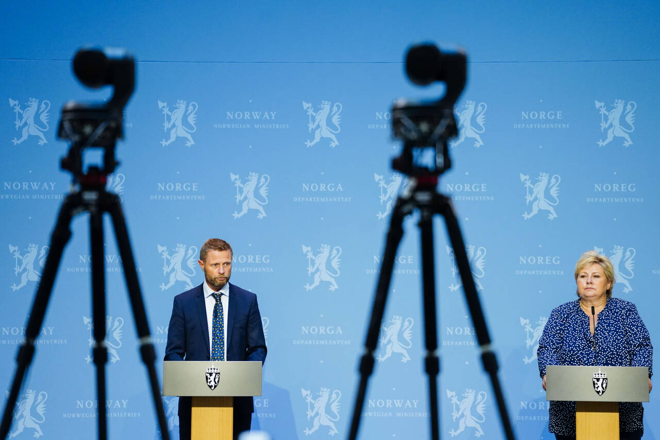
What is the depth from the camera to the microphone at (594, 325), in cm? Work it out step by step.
Edges: (592, 306), (595, 349)
Physical size across the line of sight ≈ 24.4 cm
Apparent size = √((595 − 592)² + (349 − 306)²) = 43 px
Focal length ≈ 2800 px
Depth = focal length × physical size ÷ apparent size = 2800 × 24.4 ÷ 43 = 1588.8 cm
